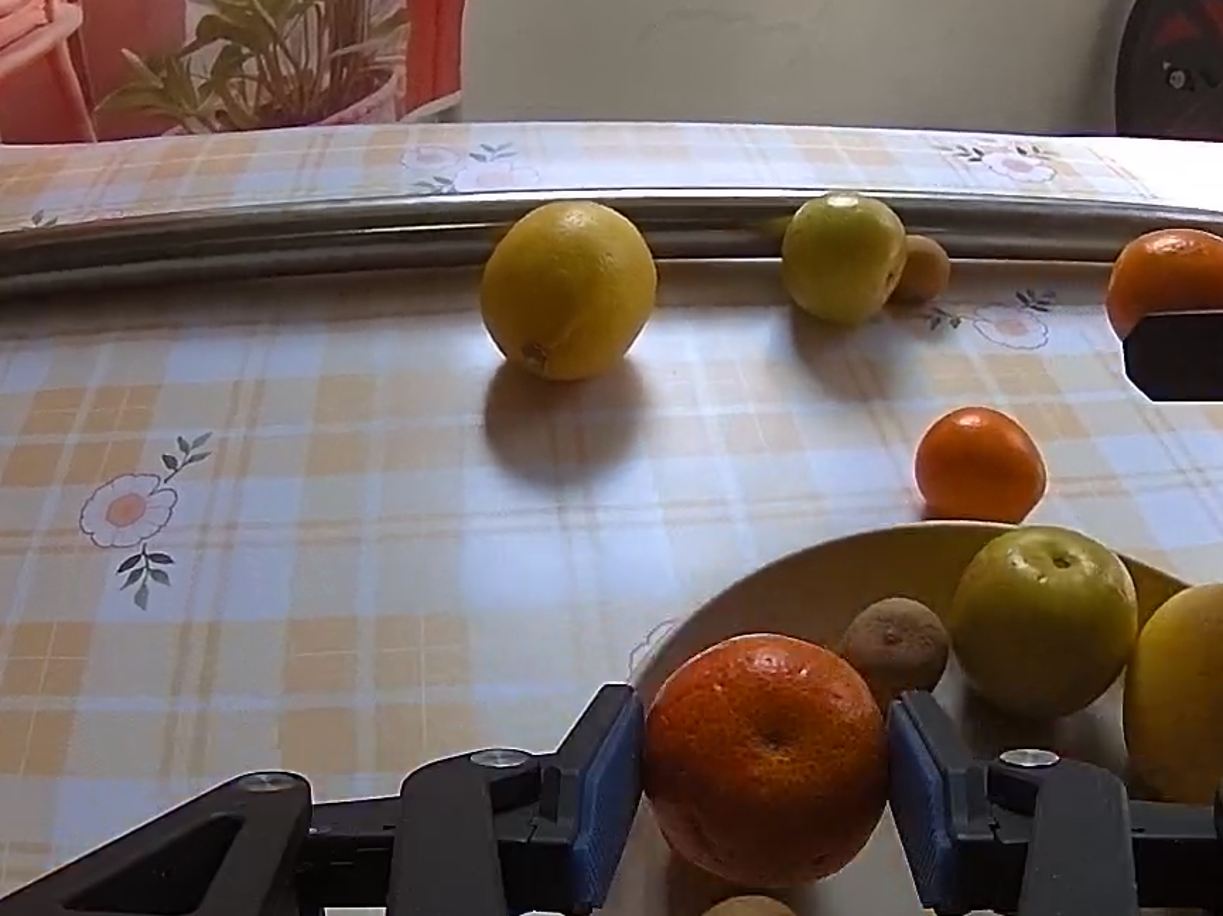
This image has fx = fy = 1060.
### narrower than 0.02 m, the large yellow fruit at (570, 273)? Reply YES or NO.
NO

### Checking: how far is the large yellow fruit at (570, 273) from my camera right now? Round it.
About 0.31 m.

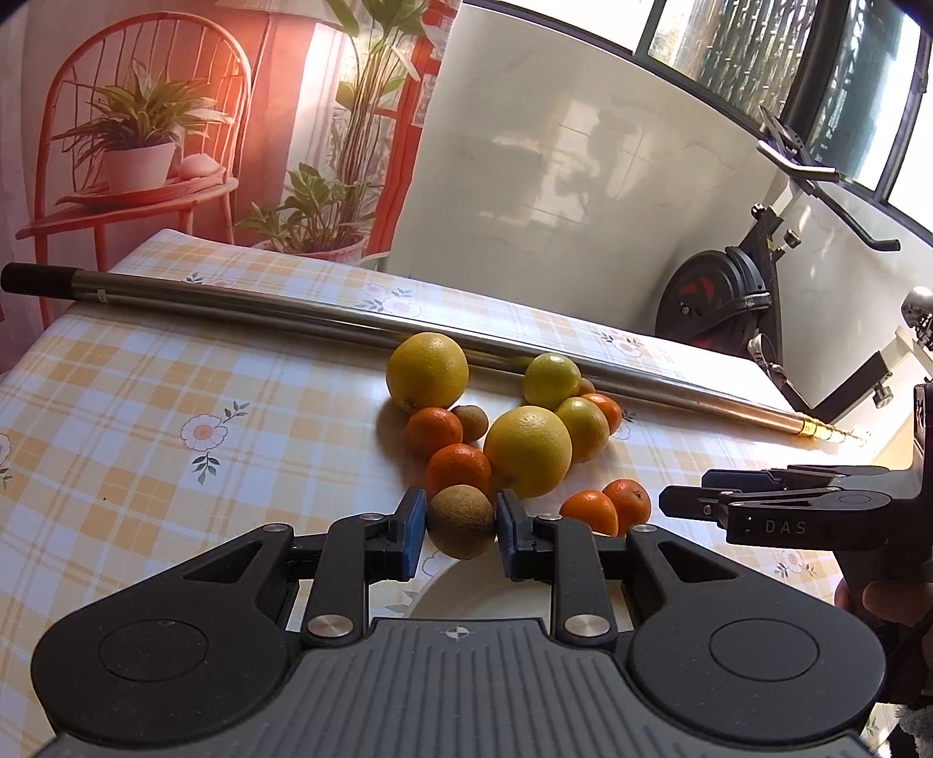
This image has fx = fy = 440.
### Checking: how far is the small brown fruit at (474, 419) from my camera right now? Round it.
About 0.29 m.

